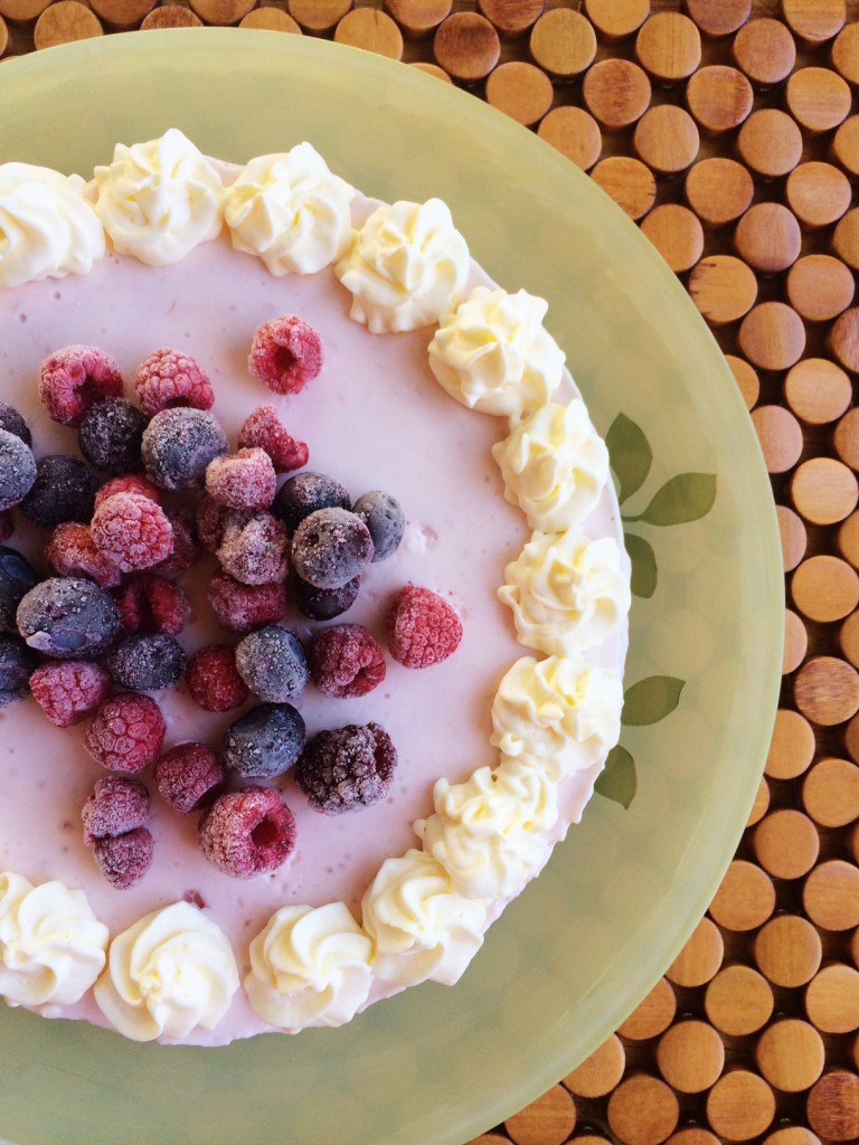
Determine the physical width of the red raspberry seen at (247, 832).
2.1 centimetres
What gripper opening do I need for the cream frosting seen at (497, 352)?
2.9 centimetres
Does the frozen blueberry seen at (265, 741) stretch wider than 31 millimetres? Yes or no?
No
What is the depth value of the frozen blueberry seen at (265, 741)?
32.2 centimetres
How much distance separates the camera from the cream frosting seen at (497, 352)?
33.7 centimetres
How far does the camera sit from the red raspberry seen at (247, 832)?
32.5 centimetres
